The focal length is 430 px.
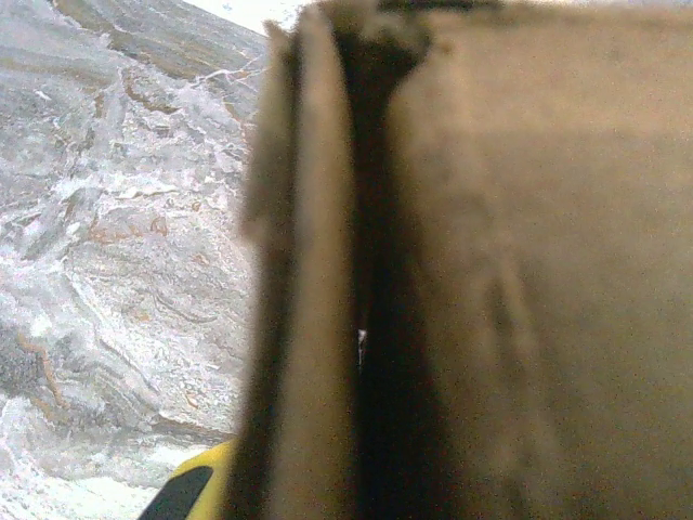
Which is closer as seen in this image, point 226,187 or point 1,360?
point 1,360

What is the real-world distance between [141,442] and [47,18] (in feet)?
1.156

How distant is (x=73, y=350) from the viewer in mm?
305

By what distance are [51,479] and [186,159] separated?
0.257m

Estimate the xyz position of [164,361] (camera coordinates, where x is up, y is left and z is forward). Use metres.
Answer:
(-0.078, 0.145, 0.326)

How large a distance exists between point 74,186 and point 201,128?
115mm

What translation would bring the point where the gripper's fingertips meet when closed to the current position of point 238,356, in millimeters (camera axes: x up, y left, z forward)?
(-44, 94, 254)

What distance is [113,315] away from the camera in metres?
0.320

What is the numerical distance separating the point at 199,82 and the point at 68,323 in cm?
23.5

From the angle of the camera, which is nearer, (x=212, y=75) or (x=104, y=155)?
(x=104, y=155)

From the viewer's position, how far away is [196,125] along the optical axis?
37.9cm

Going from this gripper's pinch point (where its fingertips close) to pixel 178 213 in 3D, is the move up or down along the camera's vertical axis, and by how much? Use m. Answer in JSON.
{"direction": "up", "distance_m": 0.074}

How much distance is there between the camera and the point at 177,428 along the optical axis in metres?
0.319

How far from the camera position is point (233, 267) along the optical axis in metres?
0.363

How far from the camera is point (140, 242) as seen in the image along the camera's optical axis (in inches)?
13.35

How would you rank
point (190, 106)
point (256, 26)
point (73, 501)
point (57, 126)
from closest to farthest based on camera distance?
point (73, 501), point (57, 126), point (190, 106), point (256, 26)

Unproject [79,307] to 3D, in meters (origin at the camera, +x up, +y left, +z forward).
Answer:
(-0.035, 0.202, 0.313)

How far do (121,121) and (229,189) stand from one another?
10.3 cm

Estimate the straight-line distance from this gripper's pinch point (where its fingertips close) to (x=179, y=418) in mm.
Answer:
277

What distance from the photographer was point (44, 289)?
1.007 feet

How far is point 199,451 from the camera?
1.052ft

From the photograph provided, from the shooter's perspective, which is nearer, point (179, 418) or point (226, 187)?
point (179, 418)

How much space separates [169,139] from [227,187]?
64 millimetres

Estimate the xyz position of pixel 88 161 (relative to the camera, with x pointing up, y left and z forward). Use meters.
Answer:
(0.079, 0.212, 0.338)

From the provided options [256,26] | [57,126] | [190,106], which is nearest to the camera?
[57,126]

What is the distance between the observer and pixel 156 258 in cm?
34.1
